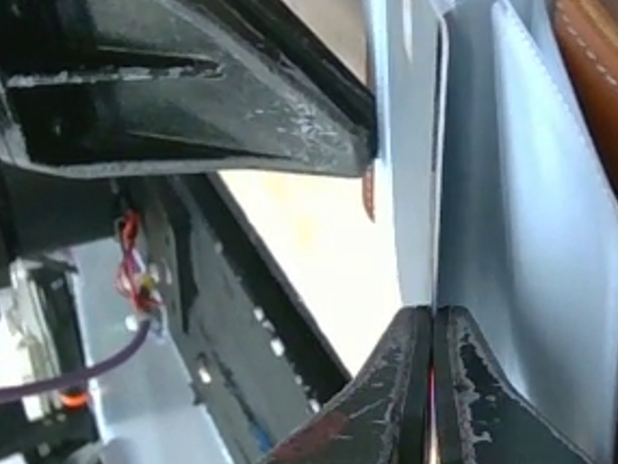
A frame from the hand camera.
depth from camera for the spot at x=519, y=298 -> It's 0.139 m away.
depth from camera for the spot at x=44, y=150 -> It's 0.224 m away.
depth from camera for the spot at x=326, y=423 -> It's 0.098 m away.
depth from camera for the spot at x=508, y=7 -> It's 0.123 m away.
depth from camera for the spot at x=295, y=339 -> It's 0.354 m away.
